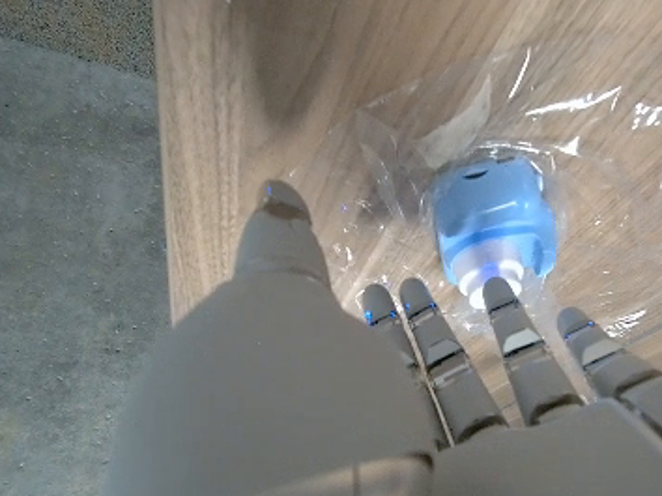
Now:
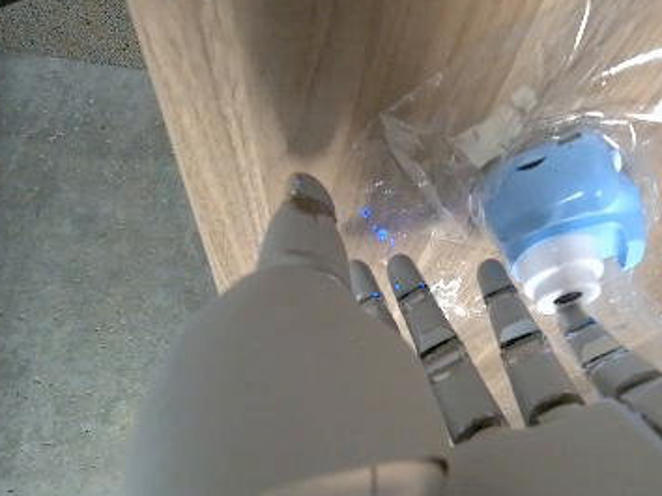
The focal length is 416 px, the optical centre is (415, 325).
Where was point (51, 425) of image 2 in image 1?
out of view
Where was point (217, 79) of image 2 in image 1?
[218, 70]
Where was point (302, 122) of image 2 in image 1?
[285, 119]
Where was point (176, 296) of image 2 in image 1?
[82, 296]
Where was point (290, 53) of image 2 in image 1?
[287, 60]
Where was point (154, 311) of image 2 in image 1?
[53, 310]
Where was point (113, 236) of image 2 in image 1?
[8, 224]
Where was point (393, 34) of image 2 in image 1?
[374, 60]
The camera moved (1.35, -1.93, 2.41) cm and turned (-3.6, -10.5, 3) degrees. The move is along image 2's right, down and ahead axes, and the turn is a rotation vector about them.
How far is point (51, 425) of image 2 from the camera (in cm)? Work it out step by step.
In image 1: out of view, so can't triangulate
Estimated depth ≈ 71.4 cm
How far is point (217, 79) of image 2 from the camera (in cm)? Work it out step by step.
In image 1: (218, 70)
Lens distortion: small, but non-square pixels can throw off triangulation
Estimated depth ≈ 12.4 cm
